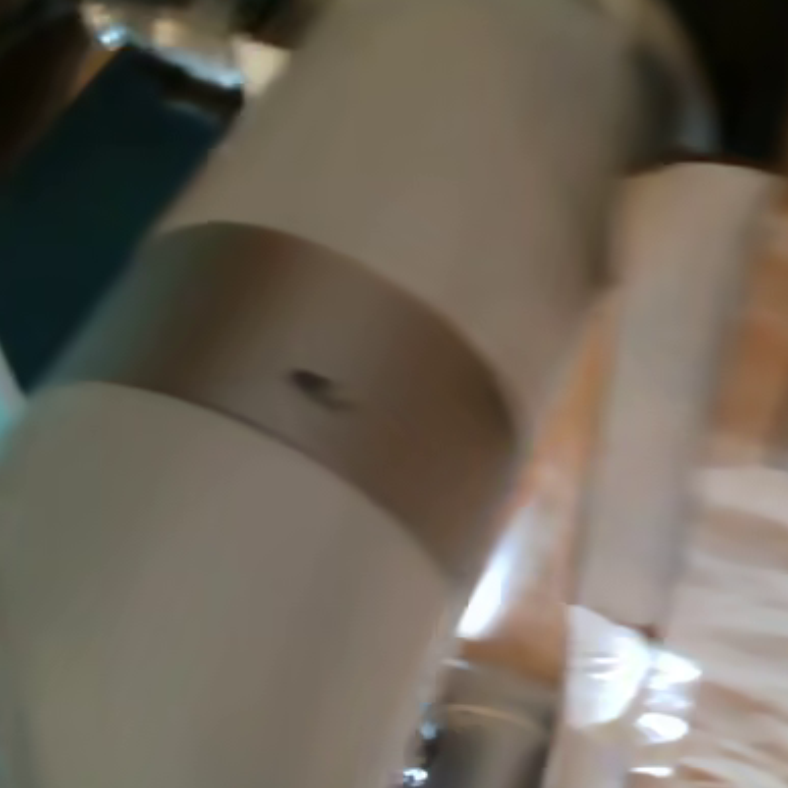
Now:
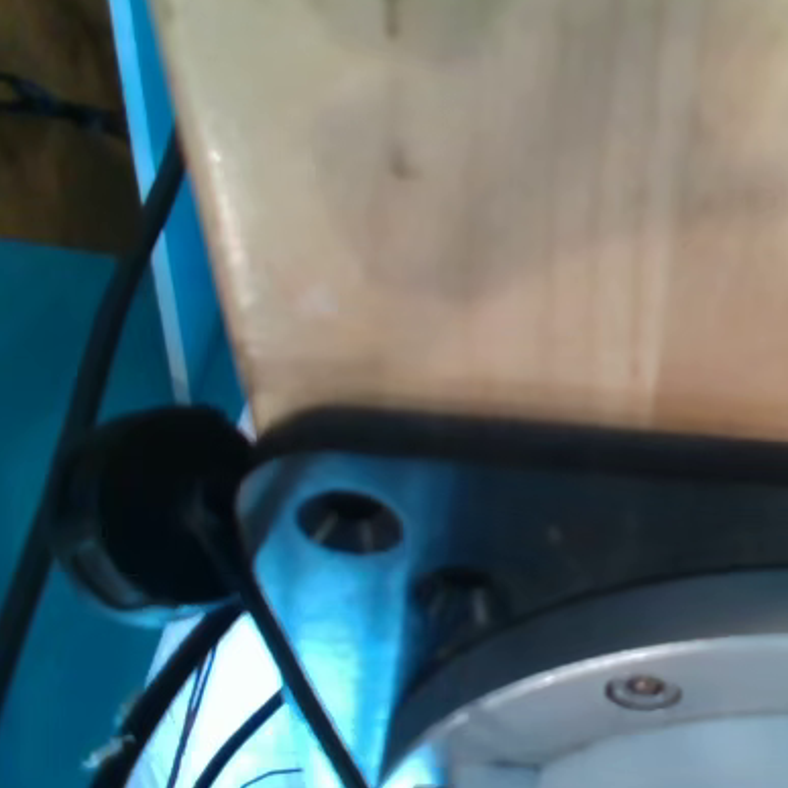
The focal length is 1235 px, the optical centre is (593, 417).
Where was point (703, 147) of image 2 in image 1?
out of view
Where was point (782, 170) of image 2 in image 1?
out of view
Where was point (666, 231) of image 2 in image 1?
out of view
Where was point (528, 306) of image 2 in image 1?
out of view
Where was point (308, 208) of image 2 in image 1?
out of view
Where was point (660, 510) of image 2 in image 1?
out of view
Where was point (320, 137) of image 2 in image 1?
out of view
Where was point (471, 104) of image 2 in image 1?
out of view
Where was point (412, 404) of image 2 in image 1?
out of view
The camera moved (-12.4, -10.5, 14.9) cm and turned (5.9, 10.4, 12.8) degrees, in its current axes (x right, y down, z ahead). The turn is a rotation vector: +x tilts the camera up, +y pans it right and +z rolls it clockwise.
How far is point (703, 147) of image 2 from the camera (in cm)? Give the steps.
In image 1: out of view, so can't triangulate
Depth ≈ 10.6 cm
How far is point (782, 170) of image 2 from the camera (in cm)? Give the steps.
In image 1: out of view, so can't triangulate
Depth ≈ 10.7 cm
